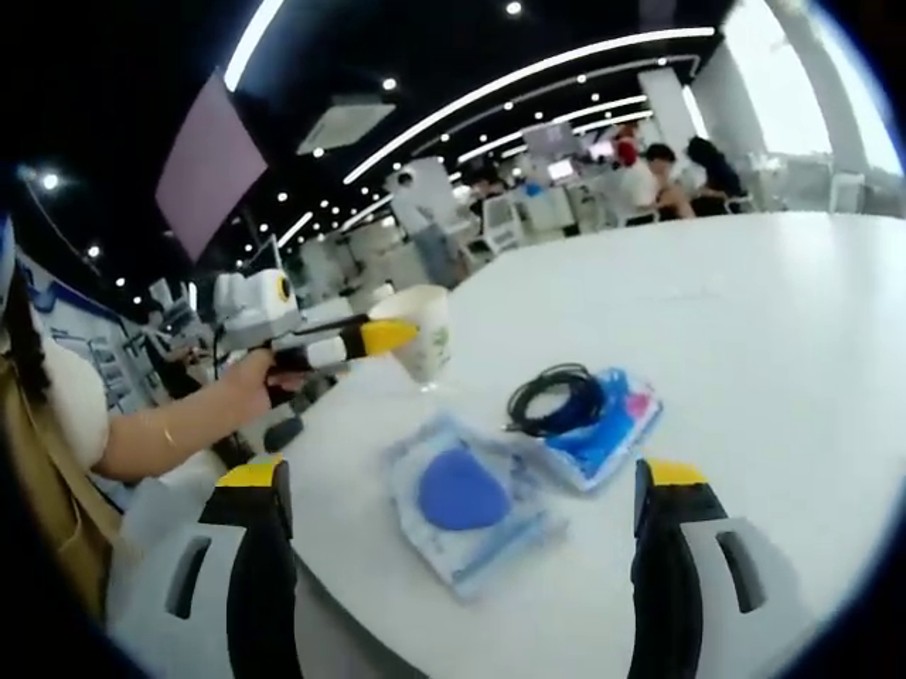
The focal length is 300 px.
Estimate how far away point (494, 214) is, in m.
2.797
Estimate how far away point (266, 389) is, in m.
0.248
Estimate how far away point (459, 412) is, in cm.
39.2
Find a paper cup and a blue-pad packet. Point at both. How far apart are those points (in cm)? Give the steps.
Paper cup: at (419, 304), depth ≈ 28.5 cm
Blue-pad packet: at (467, 559), depth ≈ 18.3 cm
Difference in the image plane ≈ 20.6 cm
Depth difference = 28.5 − 18.3 = 10.2 cm
Distance = √(difference in the image plane² + depth difference²) = √(20.6² + 10.2²) = 23.0 cm
